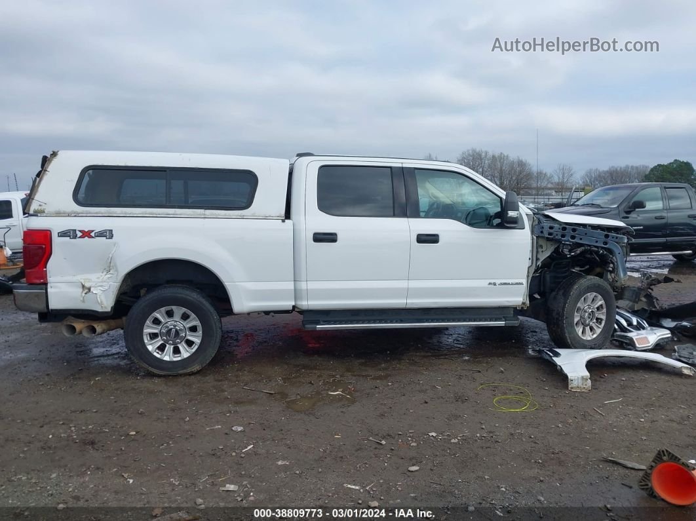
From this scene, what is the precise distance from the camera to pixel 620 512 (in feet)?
9.99

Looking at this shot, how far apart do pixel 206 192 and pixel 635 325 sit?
491cm

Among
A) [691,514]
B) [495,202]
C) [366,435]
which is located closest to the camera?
[691,514]

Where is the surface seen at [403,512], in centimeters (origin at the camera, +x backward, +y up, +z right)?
(-303, -138, 30)

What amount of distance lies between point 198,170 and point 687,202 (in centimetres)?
1125

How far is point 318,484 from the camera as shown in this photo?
10.8 ft

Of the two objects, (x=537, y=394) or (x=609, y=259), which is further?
(x=609, y=259)

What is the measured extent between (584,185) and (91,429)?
28.2 meters

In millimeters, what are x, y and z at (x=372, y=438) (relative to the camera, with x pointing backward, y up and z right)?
(-3896, -1255, 173)

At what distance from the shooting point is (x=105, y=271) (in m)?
4.84

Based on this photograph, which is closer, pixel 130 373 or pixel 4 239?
pixel 130 373

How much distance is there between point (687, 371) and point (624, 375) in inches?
21.6

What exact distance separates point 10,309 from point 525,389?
7530mm

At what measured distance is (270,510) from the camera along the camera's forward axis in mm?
3027

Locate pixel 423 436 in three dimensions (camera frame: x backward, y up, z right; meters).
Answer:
(-3.93, -1.25, 0.53)

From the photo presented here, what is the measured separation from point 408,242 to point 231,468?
268 centimetres

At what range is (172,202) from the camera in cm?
500

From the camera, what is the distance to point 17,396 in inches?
183

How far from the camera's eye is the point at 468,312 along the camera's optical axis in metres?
5.62

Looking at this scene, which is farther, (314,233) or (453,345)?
(453,345)

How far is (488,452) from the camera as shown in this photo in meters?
3.71

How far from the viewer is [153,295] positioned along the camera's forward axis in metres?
4.99

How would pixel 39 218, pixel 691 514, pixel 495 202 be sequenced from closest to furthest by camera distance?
pixel 691 514 < pixel 39 218 < pixel 495 202
